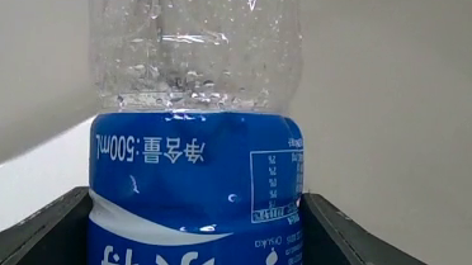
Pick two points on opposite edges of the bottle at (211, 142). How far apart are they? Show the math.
True size ≈ 5.5 cm
Edge pixels: (92, 142), (303, 143)
Apparent size = √((303 - 92)² + (143 - 142)²) = 211 px
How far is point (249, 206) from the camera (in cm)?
11.5
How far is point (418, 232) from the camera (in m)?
0.523
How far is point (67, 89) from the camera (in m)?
0.773
